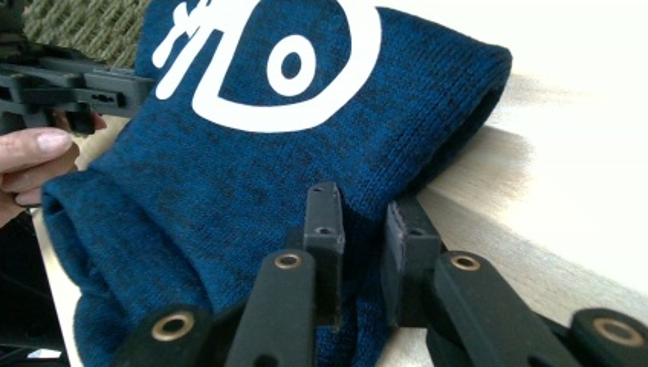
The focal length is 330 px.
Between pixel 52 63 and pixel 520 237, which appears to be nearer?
pixel 520 237

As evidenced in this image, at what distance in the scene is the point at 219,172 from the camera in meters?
0.14

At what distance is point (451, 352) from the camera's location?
65mm

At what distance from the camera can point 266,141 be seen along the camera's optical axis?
0.13 meters

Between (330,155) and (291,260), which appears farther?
(330,155)

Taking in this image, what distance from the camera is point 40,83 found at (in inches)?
7.38

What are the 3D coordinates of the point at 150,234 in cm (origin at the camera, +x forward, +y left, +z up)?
(15.6, 8.1, -2.4)

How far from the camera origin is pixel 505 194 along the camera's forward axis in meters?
0.10

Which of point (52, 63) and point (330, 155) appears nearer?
point (330, 155)

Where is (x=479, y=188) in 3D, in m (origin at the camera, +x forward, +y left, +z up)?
(0.109, -0.051, -0.002)

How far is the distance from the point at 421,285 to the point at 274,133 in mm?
84

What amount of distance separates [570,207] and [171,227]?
0.491 feet

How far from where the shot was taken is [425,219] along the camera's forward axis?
8.0cm

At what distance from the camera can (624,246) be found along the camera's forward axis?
0.272ft

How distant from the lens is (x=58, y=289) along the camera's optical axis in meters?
0.23

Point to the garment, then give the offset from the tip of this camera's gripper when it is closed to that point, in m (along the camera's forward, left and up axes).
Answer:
(252, 144), offset (0.026, 0.038, 0.023)

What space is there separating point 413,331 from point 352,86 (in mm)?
76

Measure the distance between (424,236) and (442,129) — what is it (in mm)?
32
